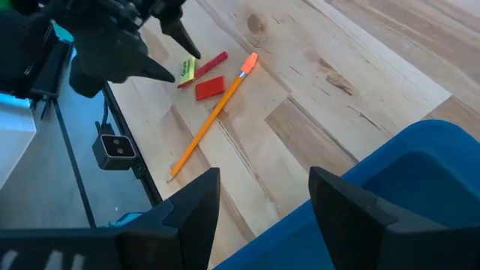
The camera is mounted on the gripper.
(1) Does the dark blue bin seen at x=418, y=172 come before or after the image centre in a right-to-left scan?
Solution: before
(2) Counting everything to the gripper's right as seen by the camera, is the yellow-green eraser seen at x=187, y=73 one of the things counted?
Solution: no
